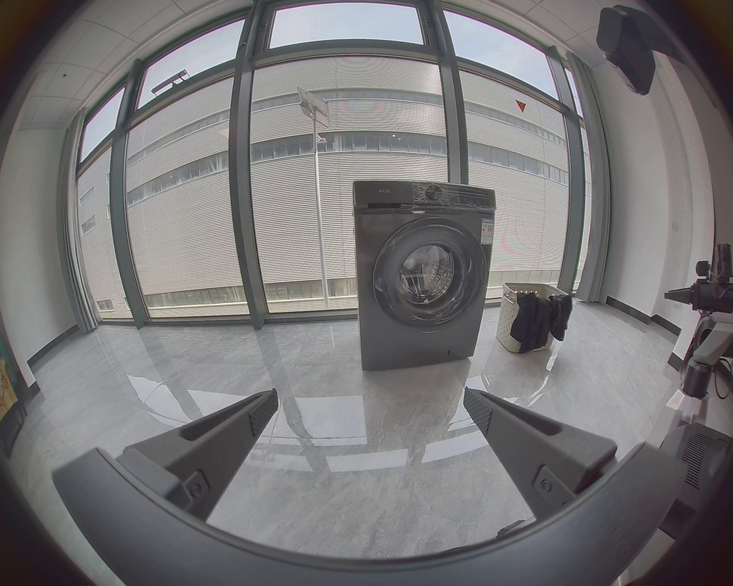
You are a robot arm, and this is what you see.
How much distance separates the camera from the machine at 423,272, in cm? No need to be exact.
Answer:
That's 79 cm.
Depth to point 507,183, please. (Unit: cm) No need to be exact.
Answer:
127 cm, roughly.
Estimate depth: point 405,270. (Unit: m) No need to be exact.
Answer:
Somewhere near 0.78 m.
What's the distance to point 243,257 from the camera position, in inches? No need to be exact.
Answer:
Roughly 46 in from the viewpoint.
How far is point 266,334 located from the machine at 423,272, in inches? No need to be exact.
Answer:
Somewhere around 44 in.
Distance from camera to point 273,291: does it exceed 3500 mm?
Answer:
No
